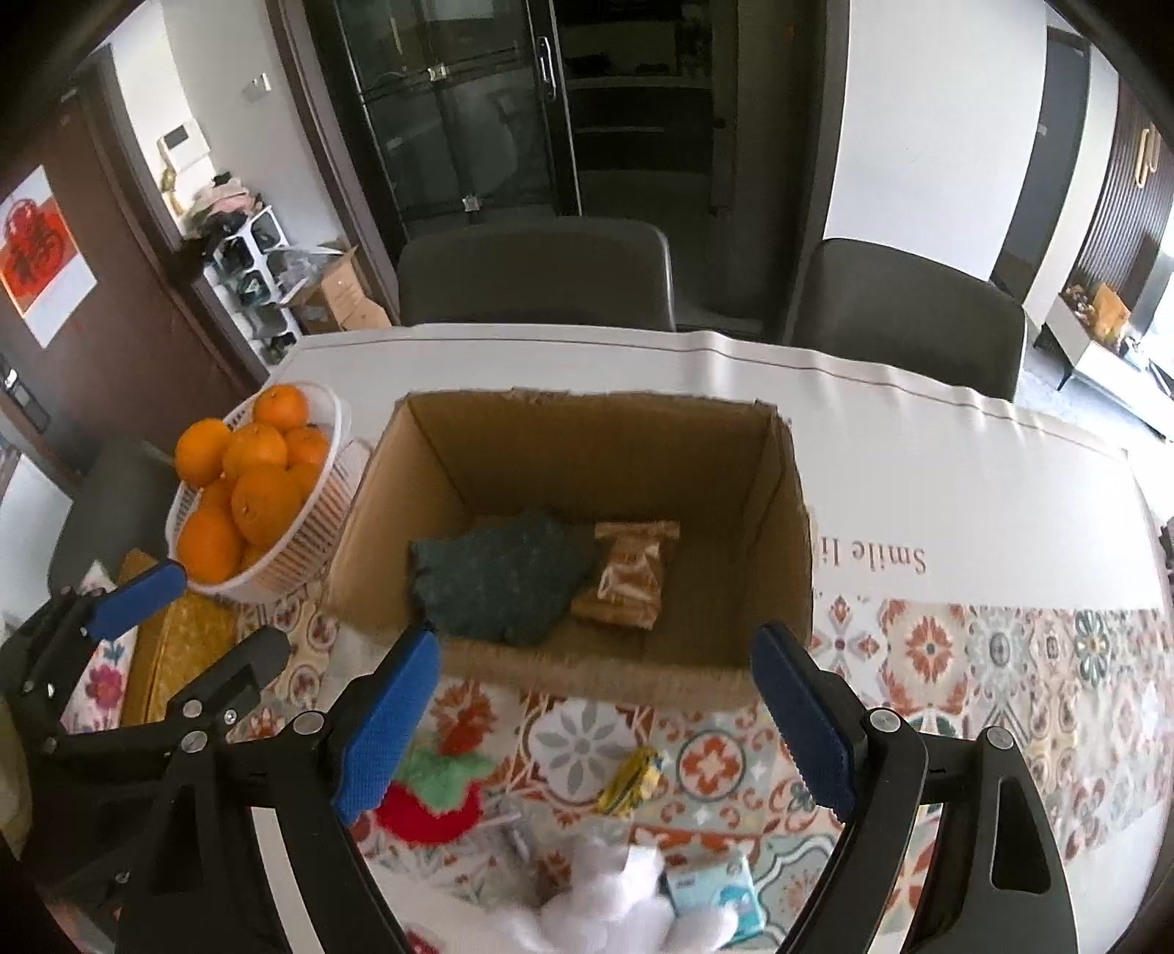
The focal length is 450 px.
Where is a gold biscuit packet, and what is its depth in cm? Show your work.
Position in the image: (627, 572)
Edge pixels: (611, 624), (635, 523)
Size in pixels = sqrt((635 - 611)^2 + (624 - 523)^2) = 104 px
Physical size ≈ 7.8 cm
Distance = focal length * physical size / size in pixels = 450 * 7.8 / 104 = 33.8 cm
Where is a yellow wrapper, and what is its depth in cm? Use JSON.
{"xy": [627, 770], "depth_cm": 26.3}
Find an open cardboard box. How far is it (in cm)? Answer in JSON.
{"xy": [587, 671], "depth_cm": 17.6}
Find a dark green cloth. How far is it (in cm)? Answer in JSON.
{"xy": [499, 580], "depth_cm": 30.5}
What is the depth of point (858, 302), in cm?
45.1
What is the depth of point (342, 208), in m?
1.151
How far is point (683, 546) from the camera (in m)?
0.351
